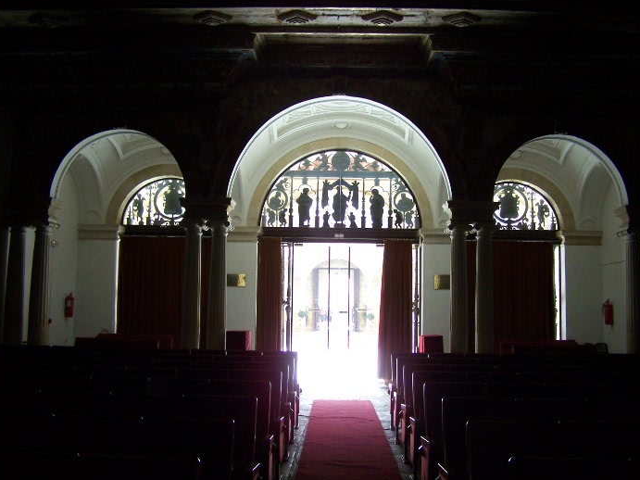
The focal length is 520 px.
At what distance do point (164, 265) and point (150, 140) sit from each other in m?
2.90

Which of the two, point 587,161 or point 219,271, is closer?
point 219,271

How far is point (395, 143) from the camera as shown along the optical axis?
12118 mm

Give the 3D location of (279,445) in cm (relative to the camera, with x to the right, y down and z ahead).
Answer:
(-34, 172, 431)

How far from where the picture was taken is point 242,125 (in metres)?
8.77

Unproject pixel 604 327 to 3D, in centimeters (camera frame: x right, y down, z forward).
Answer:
(654, 201, 1175)

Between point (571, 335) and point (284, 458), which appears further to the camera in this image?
point (571, 335)

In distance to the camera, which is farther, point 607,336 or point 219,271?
point 607,336

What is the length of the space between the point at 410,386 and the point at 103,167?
9701 mm

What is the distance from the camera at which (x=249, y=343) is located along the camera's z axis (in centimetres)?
1041

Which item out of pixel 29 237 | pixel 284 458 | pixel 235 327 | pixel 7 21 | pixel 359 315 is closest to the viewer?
pixel 284 458

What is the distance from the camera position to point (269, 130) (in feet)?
36.7

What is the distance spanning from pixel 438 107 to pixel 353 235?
14.2 feet

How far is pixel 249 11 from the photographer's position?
758 centimetres

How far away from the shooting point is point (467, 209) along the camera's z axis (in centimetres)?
853

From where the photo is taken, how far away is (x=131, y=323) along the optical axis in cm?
1211

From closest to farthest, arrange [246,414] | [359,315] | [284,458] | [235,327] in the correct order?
[246,414], [284,458], [235,327], [359,315]

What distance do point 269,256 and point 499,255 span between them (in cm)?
550

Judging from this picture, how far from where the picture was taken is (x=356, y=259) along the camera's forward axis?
19.5 meters

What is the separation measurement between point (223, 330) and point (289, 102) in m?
4.00

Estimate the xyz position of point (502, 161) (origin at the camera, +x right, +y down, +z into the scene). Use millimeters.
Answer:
(3061, -1312, 8651)

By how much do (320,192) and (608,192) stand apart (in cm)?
668

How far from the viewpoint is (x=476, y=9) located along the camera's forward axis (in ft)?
23.8
